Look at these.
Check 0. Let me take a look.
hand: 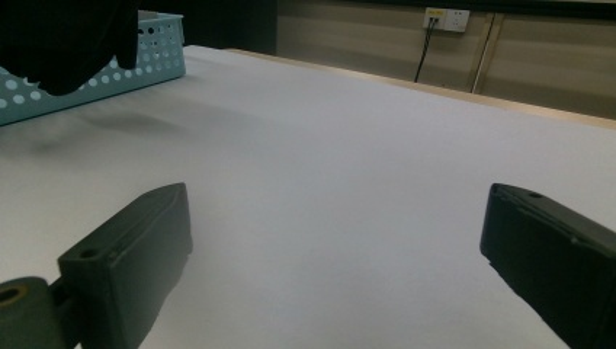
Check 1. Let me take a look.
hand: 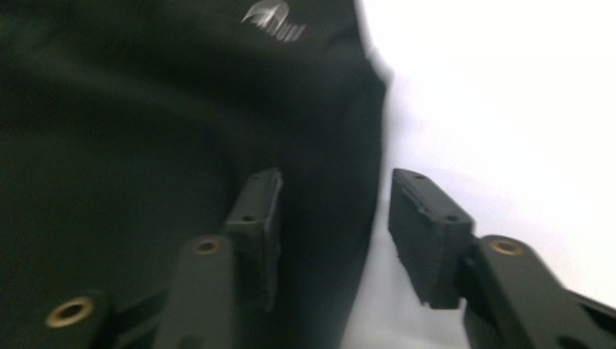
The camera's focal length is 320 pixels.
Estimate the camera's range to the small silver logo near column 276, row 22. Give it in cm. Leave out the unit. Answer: 17.9
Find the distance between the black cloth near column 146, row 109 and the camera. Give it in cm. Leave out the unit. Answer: 16.0
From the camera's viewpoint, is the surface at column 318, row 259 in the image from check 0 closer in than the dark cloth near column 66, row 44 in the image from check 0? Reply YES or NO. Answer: YES
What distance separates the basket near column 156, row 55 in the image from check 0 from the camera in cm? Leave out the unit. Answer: 43.3
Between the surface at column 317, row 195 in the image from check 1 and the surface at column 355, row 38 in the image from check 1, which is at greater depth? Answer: surface at column 355, row 38 in the image from check 1
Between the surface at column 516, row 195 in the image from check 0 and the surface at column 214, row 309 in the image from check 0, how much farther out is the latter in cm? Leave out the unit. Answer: 7.7
